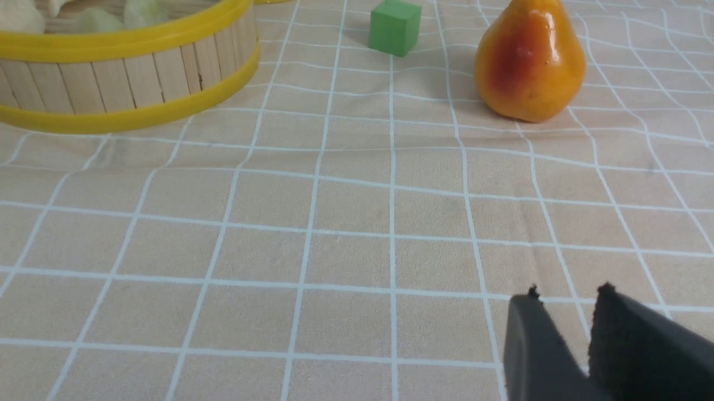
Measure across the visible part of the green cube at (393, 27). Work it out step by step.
Physical size ≈ 4.3 cm
Endpoints: (370, 25), (418, 30)
Size in the image = √((418 - 370)² + (30 - 25)²) = 48 px
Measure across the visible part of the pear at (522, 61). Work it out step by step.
Physical size ≈ 7.7 cm
Endpoints: (474, 61), (585, 61)
Size in the image = 585 - 474 = 111 px
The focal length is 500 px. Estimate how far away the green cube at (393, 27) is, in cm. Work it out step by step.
Distance from the camera = focal length × physical size / size in the image = 500 × 4.3 / 48 = 44.8 cm
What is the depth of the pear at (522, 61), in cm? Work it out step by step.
Distance from the camera = focal length × physical size / size in the image = 500 × 7.7 / 111 = 34.7 cm
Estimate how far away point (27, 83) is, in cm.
32.5
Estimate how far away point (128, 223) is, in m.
0.289
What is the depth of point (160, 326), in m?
0.243
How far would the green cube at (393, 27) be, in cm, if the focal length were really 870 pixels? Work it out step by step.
Distance from the camera = focal length × physical size / size in the image = 870 × 4.3 / 48 = 77.9 cm
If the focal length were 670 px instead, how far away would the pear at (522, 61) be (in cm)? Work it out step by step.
Distance from the camera = focal length × physical size / size in the image = 670 × 7.7 / 111 = 46.5 cm
